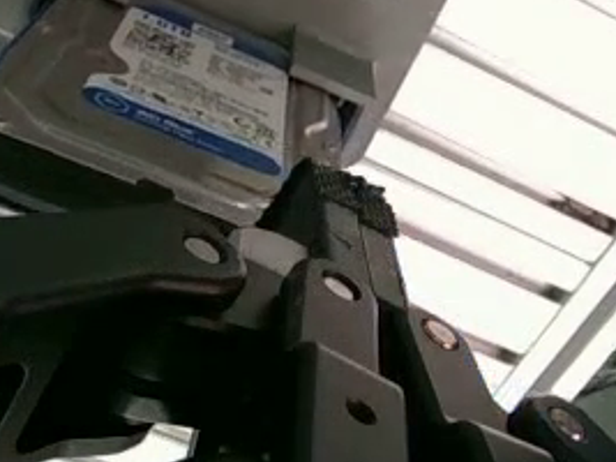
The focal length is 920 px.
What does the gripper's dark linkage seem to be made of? It seems to be made of black plastic or dark-coated metal.
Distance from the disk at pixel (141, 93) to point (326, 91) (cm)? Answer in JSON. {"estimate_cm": 8.7}
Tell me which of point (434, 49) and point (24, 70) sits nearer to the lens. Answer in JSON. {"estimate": "point (24, 70)"}
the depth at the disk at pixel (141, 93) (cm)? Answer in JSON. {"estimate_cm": 26.3}
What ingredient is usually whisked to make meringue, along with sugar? Egg whites
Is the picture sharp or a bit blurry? A bit blurry
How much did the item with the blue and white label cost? I can't tell its price from the photo.
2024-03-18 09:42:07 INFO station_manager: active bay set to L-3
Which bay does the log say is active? L-3
